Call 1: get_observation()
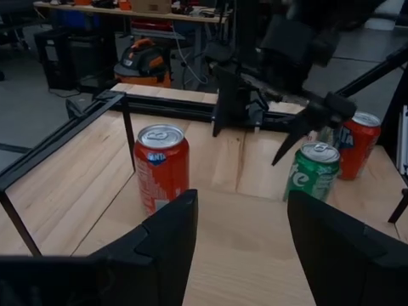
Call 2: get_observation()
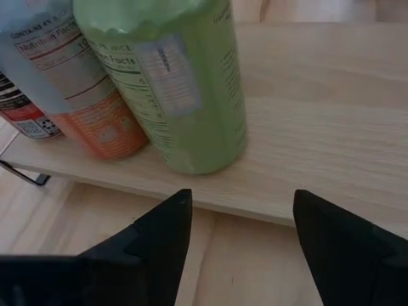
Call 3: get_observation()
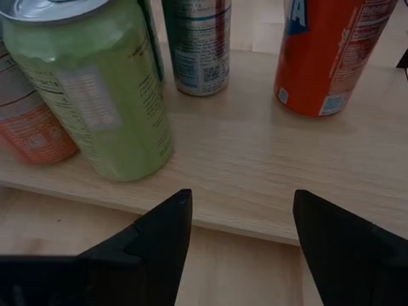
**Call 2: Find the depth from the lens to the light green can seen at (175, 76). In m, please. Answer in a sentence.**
It's roughly 0.119 metres from the lens.

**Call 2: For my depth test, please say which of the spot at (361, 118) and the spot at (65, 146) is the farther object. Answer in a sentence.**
The spot at (65, 146) is further away.

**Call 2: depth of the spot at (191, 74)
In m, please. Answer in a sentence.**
It's 0.120 metres away.

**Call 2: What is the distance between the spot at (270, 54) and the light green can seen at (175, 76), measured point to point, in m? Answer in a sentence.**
It comes to 0.155 metres.

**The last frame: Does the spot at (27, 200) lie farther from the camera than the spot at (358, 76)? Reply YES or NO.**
YES

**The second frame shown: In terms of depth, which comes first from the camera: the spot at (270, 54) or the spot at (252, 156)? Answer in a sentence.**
The spot at (252, 156) sits closer.

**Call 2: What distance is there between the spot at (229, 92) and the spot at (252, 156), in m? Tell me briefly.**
About 0.058 metres, straight-line.

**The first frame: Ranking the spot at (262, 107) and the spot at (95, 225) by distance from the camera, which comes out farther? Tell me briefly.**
Looks like the spot at (262, 107).

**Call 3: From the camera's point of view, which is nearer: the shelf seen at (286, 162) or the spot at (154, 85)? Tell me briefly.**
Should be the spot at (154, 85).

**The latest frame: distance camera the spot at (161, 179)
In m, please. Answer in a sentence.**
I'd say 0.207 metres.

